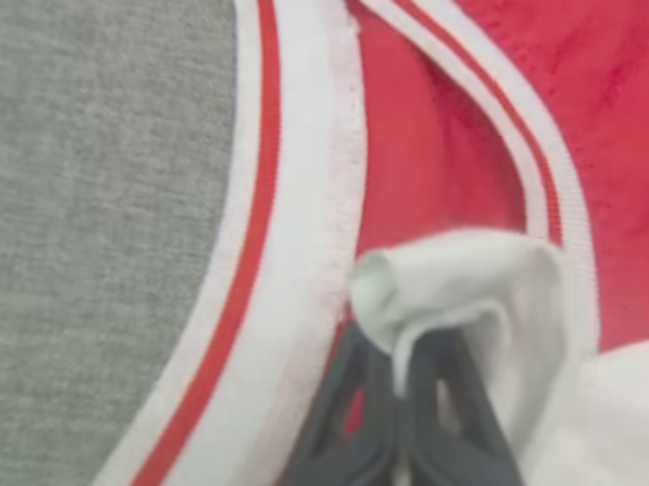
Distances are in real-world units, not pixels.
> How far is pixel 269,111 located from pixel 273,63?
~1.1 cm
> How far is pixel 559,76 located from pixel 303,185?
~6.0 cm
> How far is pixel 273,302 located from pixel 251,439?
~2.3 cm
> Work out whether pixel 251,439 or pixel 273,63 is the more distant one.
pixel 273,63
